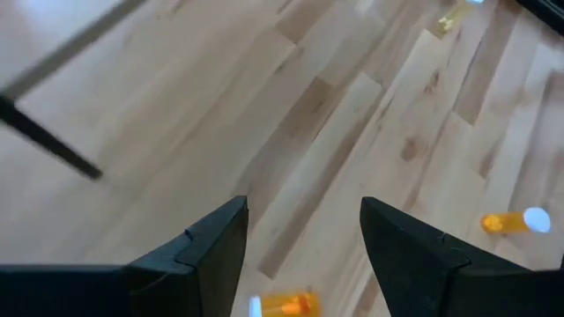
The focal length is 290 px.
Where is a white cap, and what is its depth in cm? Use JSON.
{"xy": [538, 218], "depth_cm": 30.5}
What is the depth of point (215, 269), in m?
0.067
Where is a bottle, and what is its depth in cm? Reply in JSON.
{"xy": [275, 303], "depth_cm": 27.8}
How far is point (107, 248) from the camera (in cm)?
25.7
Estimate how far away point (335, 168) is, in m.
0.334
